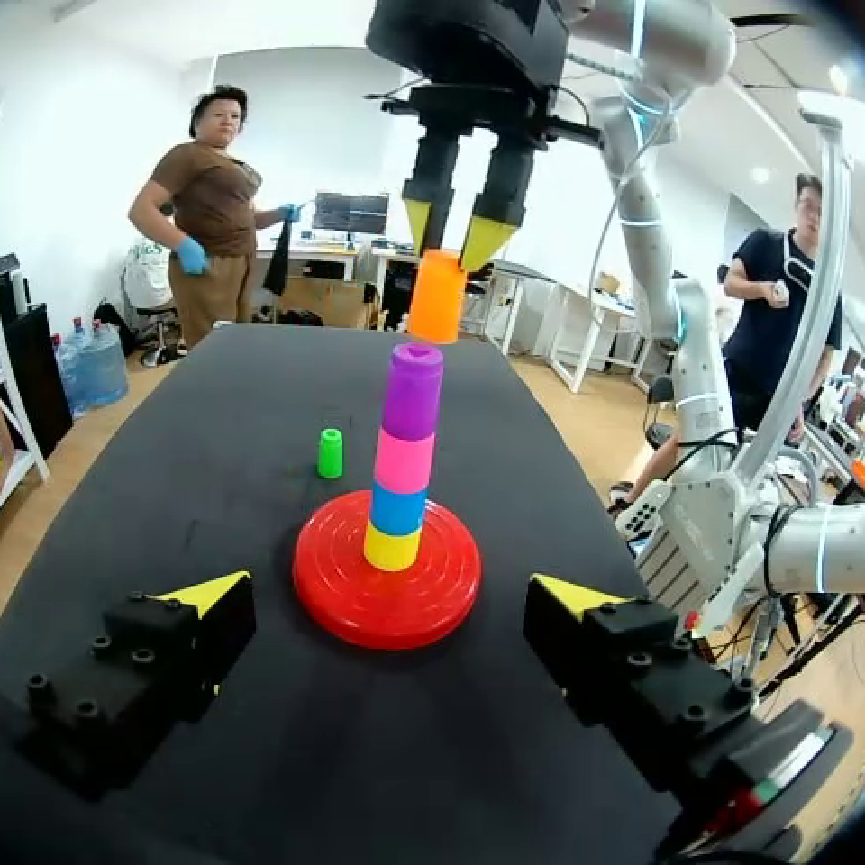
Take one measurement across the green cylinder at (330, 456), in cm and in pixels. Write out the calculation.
True size ≈ 5.8 cm
Edge pixels: (330, 427), (330, 478)
Apparent size = 478 - 427 = 51 px
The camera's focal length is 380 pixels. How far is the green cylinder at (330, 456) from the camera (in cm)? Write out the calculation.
Distance from the camera = focal length · true size / apparent size = 380 · 5.8 / 51 = 43.2 cm
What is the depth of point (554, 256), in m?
2.662
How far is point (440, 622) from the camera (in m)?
0.277
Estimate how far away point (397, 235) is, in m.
2.593
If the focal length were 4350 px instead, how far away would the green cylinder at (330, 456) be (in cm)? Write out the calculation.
Distance from the camera = focal length · true size / apparent size = 4350 · 5.8 / 51 = 494.7 cm
